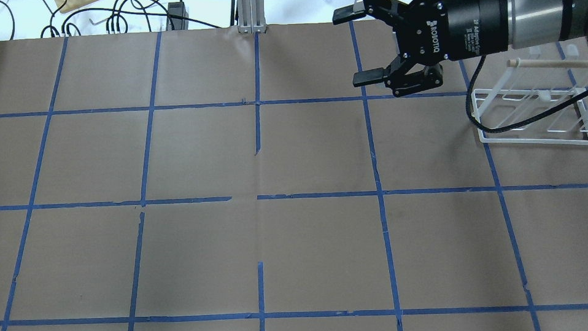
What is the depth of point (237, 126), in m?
0.956
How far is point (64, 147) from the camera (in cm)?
95.9
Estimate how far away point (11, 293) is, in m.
0.830
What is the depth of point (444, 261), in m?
0.807
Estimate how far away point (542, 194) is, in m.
0.856
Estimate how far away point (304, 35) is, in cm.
105.2
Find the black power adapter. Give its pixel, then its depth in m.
(177, 18), 1.181 m
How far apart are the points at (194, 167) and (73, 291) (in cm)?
34.3
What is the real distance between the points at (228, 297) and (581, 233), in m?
0.684
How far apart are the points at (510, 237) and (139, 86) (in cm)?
86.3
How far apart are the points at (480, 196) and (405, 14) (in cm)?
53.6
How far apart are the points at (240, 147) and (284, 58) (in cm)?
26.8
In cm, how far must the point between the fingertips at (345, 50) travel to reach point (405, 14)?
8.2
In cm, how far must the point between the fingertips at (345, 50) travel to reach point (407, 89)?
9.1
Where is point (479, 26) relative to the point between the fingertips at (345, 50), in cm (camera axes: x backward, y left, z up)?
9.6, -11.2, -1.1
